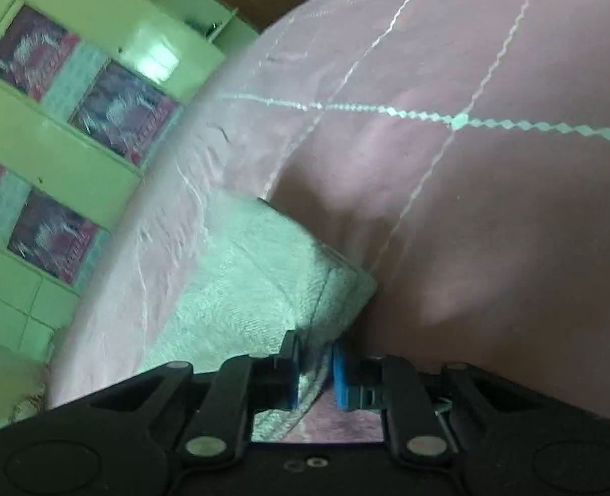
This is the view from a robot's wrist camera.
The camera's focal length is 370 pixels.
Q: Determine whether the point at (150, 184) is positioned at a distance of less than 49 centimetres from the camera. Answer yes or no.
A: No
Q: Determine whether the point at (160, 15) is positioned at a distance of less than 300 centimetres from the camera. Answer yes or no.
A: Yes
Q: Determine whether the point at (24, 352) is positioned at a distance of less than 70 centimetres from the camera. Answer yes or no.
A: No
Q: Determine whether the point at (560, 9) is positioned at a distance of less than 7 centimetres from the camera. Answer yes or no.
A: No
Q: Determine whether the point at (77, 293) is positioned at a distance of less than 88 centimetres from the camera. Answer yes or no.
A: No
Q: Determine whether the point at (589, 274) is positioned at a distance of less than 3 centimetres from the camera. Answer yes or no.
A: No
